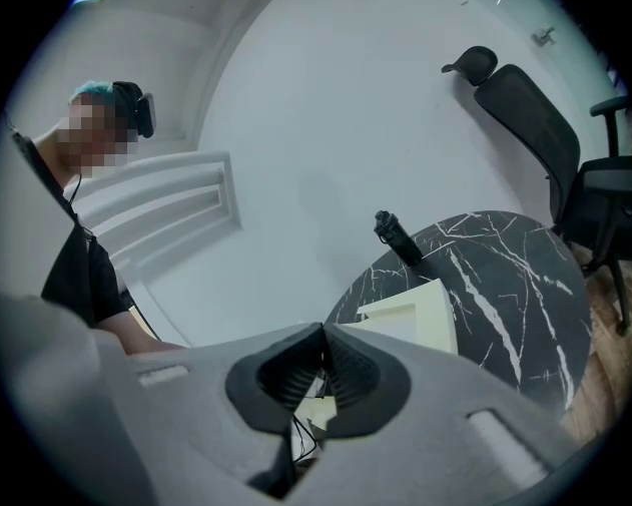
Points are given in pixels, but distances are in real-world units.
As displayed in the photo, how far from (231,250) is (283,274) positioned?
0.525 meters

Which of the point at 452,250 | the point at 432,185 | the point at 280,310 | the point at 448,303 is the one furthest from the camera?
the point at 280,310

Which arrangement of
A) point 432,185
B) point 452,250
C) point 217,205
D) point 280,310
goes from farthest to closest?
point 217,205 → point 280,310 → point 432,185 → point 452,250

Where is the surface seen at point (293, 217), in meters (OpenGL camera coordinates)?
(-0.160, 0.255, -1.081)

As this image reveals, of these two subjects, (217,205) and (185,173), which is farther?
(217,205)

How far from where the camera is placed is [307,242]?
1.133 m

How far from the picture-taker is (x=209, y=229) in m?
1.231

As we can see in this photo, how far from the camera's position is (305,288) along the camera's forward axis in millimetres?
1388

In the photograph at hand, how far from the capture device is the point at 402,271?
20.18 inches

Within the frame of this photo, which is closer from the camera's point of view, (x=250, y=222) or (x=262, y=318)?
(x=262, y=318)

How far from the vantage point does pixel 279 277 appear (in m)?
1.428

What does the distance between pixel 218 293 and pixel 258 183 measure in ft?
2.906

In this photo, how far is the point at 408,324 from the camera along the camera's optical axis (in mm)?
318

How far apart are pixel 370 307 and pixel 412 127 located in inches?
32.74

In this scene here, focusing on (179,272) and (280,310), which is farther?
(280,310)

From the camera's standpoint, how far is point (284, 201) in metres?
1.048

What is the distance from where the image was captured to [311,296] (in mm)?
1410

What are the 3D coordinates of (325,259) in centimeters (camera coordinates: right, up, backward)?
(6.8, -4.5, -113.4)

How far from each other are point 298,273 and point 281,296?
263mm

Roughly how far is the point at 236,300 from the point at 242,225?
706 millimetres

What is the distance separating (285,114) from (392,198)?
825 mm

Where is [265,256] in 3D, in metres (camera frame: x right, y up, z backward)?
(-0.483, -0.029, -1.429)

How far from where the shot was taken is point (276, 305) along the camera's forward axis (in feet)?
4.112
